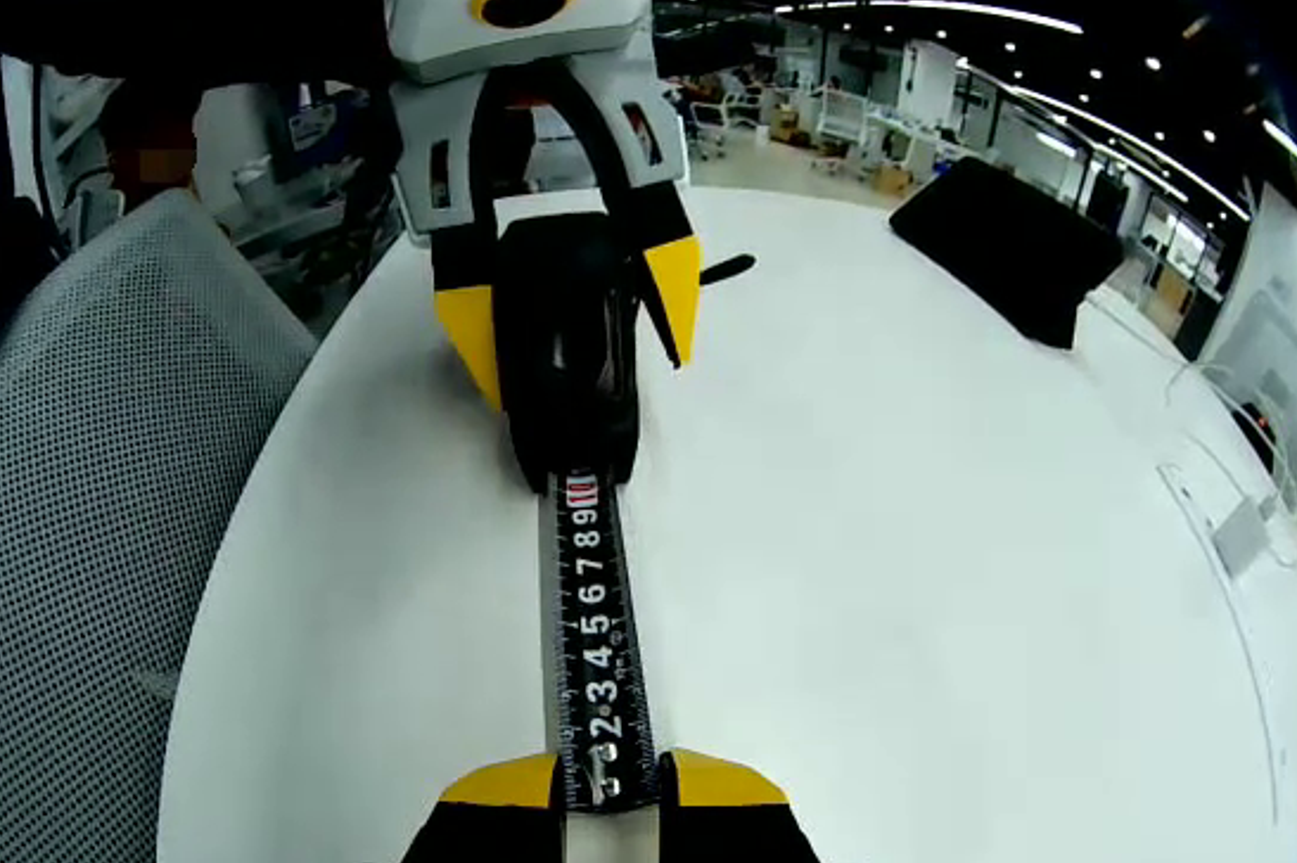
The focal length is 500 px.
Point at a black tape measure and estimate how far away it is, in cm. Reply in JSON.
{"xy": [605, 748], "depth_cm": 11.5}
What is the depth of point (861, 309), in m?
0.273
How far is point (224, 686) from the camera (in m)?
0.135
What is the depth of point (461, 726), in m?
0.133
